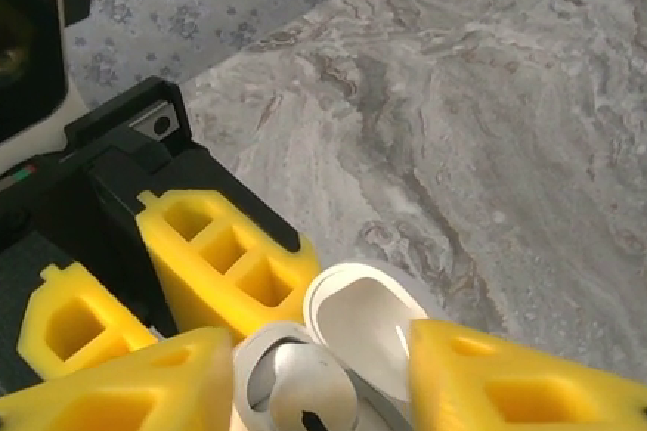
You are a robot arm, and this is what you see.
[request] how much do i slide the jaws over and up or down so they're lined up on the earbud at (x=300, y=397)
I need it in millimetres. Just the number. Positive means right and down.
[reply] (-3, 9)
